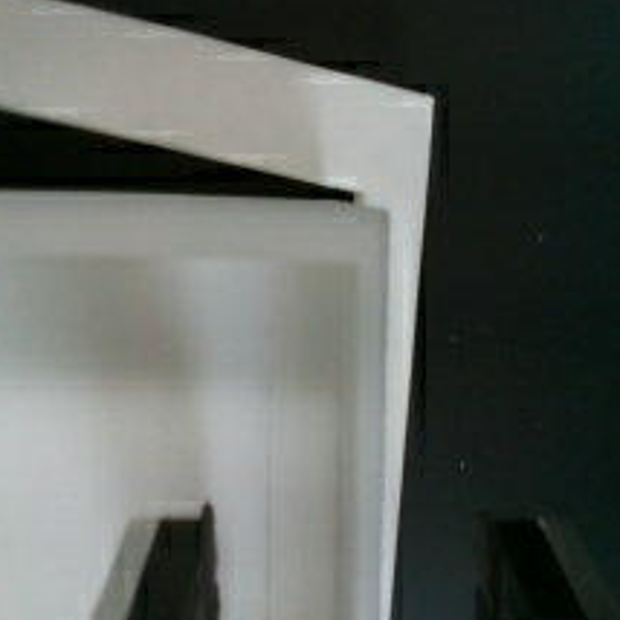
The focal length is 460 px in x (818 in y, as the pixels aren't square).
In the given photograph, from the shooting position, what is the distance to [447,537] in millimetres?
188

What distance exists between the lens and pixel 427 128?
0.484 ft

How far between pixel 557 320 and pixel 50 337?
0.196 m

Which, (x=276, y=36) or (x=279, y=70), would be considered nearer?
(x=279, y=70)

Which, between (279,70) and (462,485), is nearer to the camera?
(279,70)

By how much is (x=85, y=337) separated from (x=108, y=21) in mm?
67

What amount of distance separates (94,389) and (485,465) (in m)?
0.154

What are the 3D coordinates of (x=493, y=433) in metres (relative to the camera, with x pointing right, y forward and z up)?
(0.075, 0.186, -0.028)

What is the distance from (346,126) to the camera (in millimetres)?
147

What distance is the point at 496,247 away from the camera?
0.181 m

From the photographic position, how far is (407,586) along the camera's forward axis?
0.189 metres

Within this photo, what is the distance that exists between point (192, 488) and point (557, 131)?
0.162 meters

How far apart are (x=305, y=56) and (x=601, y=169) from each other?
11.9 cm

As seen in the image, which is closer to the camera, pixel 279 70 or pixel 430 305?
pixel 279 70

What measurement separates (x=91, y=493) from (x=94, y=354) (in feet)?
0.100

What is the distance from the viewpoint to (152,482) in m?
0.177

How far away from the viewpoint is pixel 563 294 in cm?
18.3

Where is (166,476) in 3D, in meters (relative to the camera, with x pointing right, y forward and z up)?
(-0.055, 0.177, -0.036)

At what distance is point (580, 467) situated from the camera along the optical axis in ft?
0.620

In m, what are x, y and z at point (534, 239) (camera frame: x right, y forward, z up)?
(0.089, 0.181, 0.016)

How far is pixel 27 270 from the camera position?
169 millimetres
